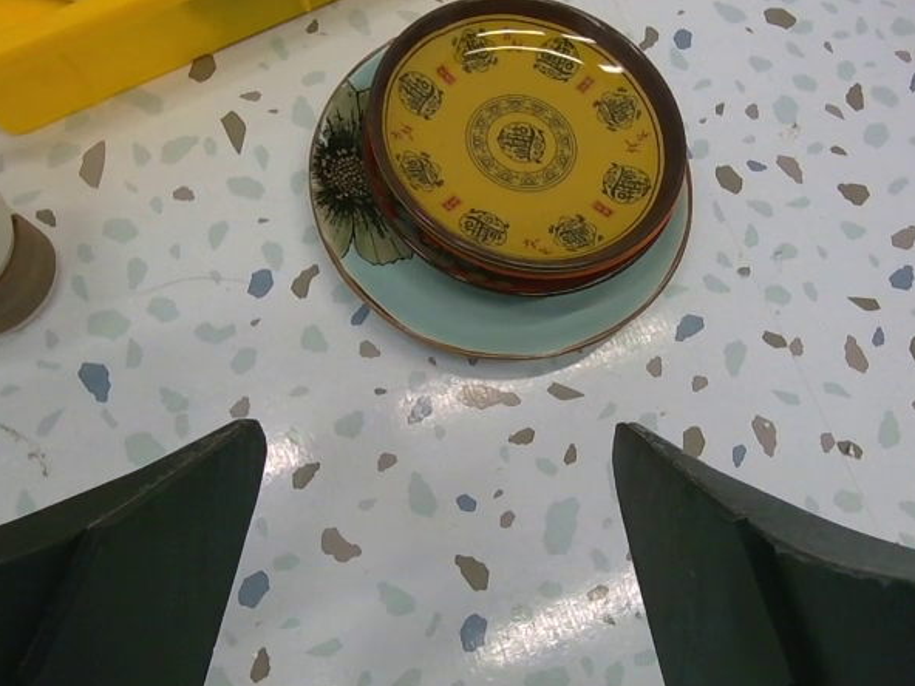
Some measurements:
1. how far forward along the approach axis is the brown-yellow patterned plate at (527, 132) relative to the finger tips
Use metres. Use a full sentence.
The forward offset of the brown-yellow patterned plate at (527, 132) from the gripper's fingertips along the gripper's axis is 0.189 m.
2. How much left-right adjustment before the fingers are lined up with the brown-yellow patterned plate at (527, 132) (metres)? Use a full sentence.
The lateral offset of the brown-yellow patterned plate at (527, 132) from the gripper fingertips is 0.037 m right.
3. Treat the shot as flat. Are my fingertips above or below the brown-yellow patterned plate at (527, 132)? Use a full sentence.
The fingertips appear below the brown-yellow patterned plate at (527, 132) in the shot.
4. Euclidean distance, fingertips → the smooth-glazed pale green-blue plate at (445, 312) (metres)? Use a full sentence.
The separation between the fingertips and the smooth-glazed pale green-blue plate at (445, 312) measures 0.147 m.
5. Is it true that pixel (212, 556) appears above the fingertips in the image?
No.
